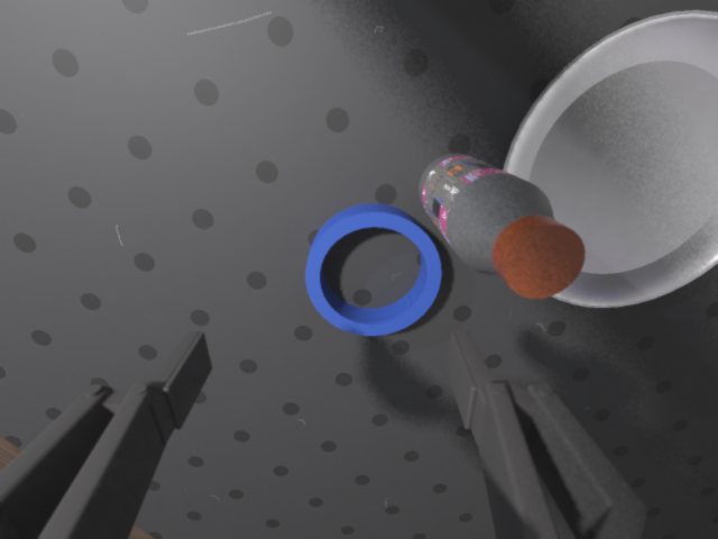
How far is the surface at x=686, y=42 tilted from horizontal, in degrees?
20°
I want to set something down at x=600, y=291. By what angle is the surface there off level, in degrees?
23°
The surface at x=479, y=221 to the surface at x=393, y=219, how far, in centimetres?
9.0 centimeters
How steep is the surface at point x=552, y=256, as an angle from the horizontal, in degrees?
0°
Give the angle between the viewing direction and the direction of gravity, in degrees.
24°
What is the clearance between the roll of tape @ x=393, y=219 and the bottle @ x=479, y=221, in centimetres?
0.9 centimeters
